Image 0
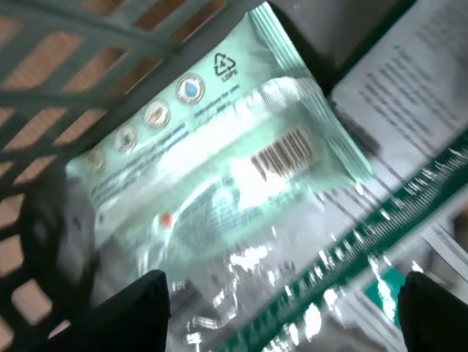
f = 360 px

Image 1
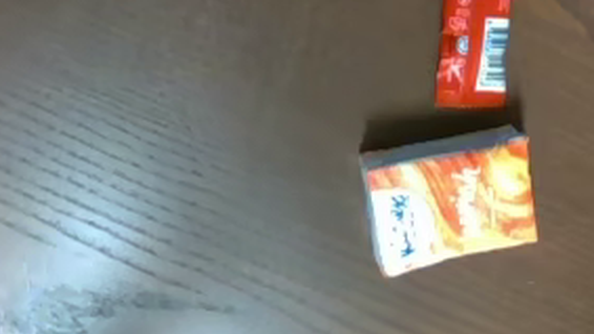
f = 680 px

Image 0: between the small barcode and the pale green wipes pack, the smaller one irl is the small barcode.
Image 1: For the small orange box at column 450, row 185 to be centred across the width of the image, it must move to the left.
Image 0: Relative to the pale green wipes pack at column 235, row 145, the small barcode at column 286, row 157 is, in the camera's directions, 2.2 centimeters to the right, 0.5 centimeters down and 0.3 centimeters back.
